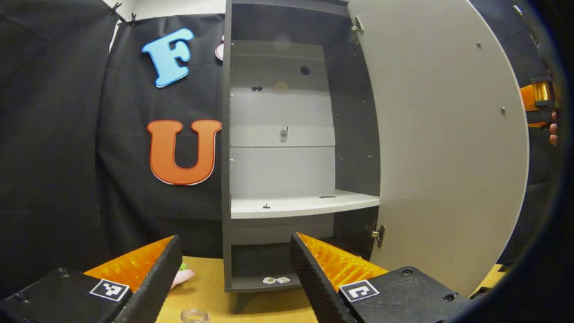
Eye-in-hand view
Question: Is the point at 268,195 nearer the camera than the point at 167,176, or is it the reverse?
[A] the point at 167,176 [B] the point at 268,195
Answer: B

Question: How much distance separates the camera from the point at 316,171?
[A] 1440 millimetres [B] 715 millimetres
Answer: B

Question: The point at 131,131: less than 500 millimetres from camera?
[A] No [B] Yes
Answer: A

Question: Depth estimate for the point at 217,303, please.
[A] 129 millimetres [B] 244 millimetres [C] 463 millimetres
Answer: C

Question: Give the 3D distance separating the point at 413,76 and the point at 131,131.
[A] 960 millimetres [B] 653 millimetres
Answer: A

